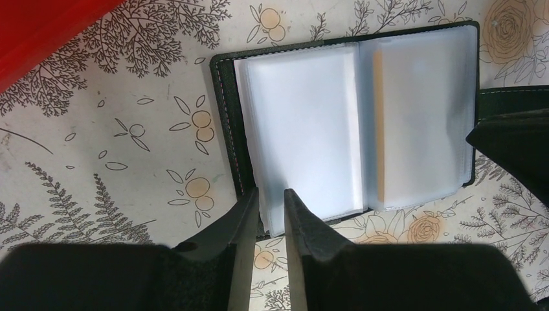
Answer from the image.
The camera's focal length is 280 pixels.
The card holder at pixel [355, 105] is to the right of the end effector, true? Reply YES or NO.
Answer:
YES
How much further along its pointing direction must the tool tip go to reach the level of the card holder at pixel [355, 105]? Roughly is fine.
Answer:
4 cm from the fingertips.
